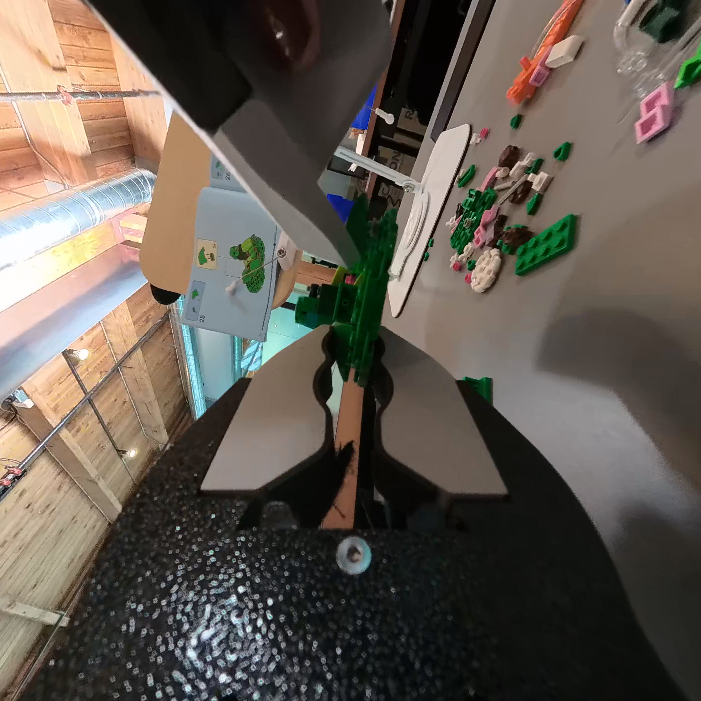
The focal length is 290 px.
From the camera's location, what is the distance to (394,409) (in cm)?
8.3

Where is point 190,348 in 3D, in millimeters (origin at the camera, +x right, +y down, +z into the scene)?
(-2372, -24, 4368)

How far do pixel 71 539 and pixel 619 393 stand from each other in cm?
601.7

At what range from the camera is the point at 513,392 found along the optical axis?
14.0cm

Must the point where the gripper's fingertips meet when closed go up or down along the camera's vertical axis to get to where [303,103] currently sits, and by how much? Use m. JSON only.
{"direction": "up", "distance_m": 0.055}

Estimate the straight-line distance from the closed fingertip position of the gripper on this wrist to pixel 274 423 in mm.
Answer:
74

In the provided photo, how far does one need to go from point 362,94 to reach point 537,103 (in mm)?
173

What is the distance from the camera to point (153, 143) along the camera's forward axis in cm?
335.8

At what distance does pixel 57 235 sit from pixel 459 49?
100.35 inches

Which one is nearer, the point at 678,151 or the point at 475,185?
the point at 678,151

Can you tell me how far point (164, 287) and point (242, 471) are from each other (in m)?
0.433

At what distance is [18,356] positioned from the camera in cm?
174.1

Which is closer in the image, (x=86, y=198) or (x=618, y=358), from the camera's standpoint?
(x=618, y=358)

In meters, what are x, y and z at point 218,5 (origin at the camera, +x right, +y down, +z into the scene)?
(-0.030, -0.078, 0.067)

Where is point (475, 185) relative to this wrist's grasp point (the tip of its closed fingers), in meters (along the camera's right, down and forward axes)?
(0.105, -0.130, 0.104)

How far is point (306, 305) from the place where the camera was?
0.489 ft

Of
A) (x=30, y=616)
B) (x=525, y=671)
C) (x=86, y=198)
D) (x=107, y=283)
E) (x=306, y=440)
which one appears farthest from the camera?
(x=30, y=616)

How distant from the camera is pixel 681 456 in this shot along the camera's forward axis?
0.241 ft

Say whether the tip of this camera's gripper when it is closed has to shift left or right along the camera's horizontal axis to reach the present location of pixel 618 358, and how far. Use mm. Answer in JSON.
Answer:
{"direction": "right", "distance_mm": 86}

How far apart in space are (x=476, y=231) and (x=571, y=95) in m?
0.079

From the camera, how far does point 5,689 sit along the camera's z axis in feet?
10.929

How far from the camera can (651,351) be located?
3.38 inches

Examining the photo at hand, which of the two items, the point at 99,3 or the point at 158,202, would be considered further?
the point at 158,202

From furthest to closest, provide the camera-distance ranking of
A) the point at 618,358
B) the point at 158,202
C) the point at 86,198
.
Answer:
1. the point at 86,198
2. the point at 158,202
3. the point at 618,358

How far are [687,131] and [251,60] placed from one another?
5.11 inches

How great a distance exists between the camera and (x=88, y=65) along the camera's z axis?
8.786 feet

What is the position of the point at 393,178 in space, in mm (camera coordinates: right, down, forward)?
(63, -249, 426)
